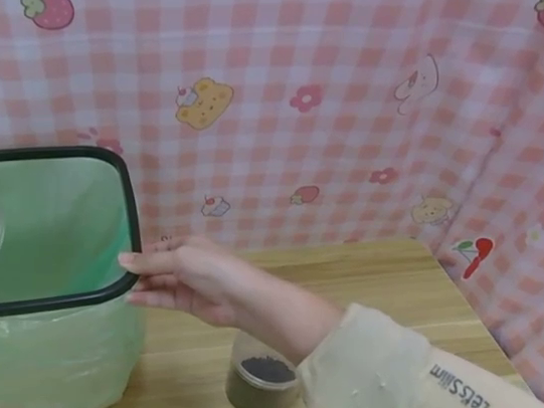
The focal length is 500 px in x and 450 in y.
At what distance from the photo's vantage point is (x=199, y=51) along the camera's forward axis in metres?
0.53

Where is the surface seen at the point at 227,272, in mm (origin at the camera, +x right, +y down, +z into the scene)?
(-30, 53, 345)

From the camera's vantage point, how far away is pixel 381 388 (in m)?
0.29

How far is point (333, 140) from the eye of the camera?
2.169 feet

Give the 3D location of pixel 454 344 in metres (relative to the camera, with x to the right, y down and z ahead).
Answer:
(0.239, 0.211, 0.716)

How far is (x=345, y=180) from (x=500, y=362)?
0.33 metres

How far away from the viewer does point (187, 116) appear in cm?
57.8

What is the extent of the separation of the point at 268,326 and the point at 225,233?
0.42 m

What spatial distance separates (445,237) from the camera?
31.58 inches

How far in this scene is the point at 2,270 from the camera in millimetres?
498

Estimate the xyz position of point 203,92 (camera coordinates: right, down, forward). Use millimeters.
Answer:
(-75, -135, 563)

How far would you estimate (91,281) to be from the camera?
0.51m

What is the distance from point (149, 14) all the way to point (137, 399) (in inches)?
18.32

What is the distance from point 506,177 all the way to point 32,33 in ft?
1.89

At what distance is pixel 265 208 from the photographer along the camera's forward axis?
2.400 ft

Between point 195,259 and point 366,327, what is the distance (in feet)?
0.41

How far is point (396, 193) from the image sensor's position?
30.26 inches
